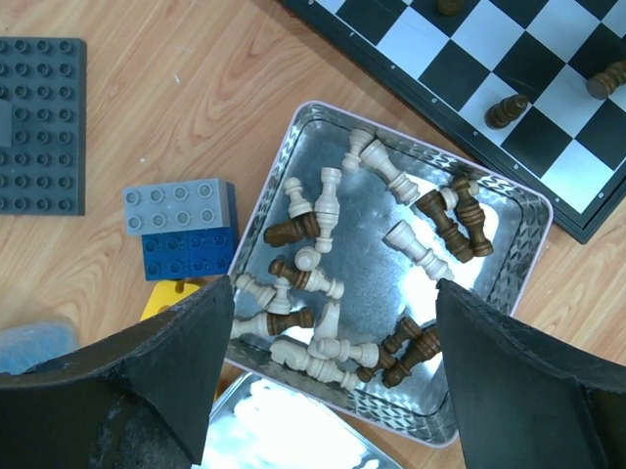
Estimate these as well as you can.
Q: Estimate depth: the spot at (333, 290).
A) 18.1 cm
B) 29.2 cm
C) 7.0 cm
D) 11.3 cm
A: B
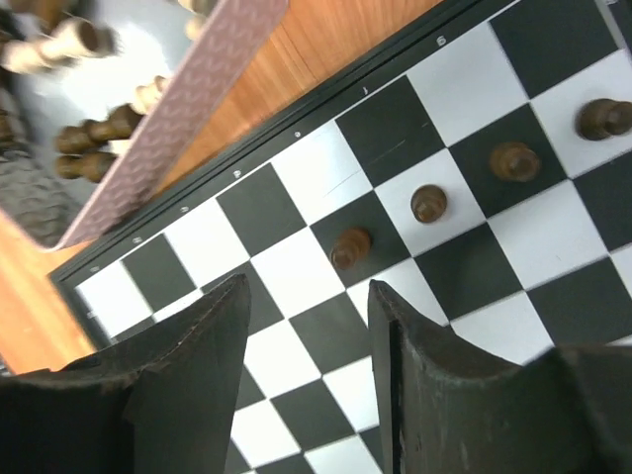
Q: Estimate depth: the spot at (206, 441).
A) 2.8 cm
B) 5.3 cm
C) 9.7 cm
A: C
